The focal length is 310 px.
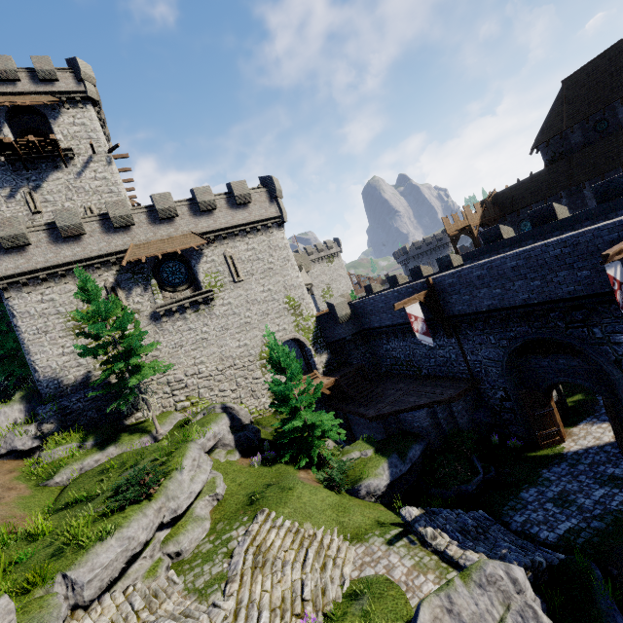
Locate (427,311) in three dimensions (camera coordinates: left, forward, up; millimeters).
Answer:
(-7737, 20719, -32)

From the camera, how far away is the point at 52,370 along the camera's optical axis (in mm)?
19531

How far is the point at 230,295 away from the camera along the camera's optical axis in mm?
24781

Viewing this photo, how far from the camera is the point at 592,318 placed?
1341 cm

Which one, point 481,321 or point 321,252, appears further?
point 321,252

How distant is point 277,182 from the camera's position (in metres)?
27.5

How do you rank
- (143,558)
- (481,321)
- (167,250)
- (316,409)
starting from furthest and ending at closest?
(316,409) > (167,250) > (481,321) > (143,558)

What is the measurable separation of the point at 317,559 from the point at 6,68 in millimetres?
39216

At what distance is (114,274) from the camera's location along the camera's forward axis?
71.1 feet

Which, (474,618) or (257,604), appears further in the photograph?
(257,604)

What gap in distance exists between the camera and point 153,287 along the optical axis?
73.4 feet

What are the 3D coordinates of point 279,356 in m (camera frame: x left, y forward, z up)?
(1.81, 17.83, -2.59)

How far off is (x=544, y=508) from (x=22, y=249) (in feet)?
102

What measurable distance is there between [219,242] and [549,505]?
25.2 m

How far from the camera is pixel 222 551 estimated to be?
11.4 meters

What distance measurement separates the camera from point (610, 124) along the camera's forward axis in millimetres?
30438

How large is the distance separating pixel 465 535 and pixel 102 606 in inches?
478

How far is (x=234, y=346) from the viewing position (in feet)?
79.9

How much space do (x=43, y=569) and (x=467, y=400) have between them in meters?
20.7

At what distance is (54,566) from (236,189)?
23.7 meters

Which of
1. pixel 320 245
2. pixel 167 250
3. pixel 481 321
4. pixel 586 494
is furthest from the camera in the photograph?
pixel 320 245

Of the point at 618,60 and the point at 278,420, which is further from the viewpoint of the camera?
the point at 618,60

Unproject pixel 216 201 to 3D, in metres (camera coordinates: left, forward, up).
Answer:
(7.61, 24.97, 8.86)
